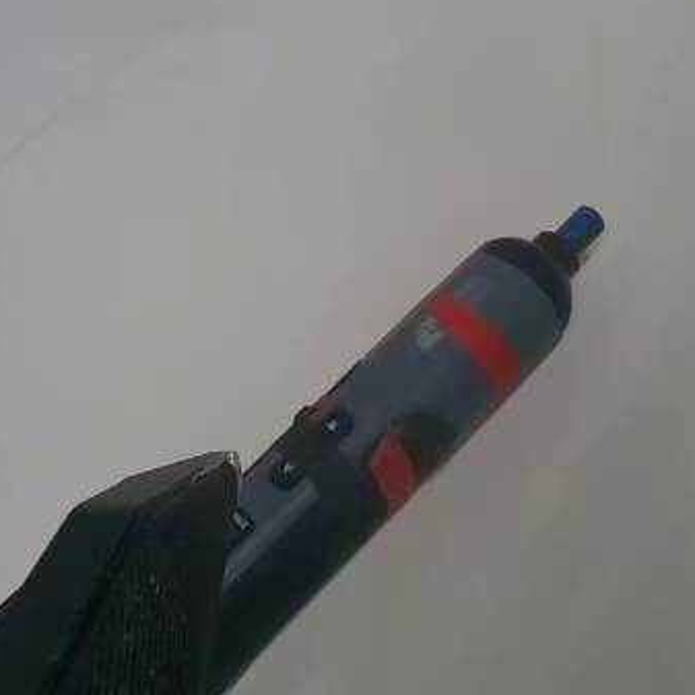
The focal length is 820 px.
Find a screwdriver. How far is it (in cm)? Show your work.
Pixel: (415, 403)
Endpoints: (331, 390), (425, 480)
Size in the image = √((425 - 331)² + (480 - 390)²) = 130 px
Actual size ≈ 3.2 cm
Distance = focal length · actual size / size in the image = 820 · 3.2 / 130 = 20.2 cm
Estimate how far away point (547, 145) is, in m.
0.271
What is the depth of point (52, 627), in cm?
6.1
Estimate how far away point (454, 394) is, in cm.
20.2
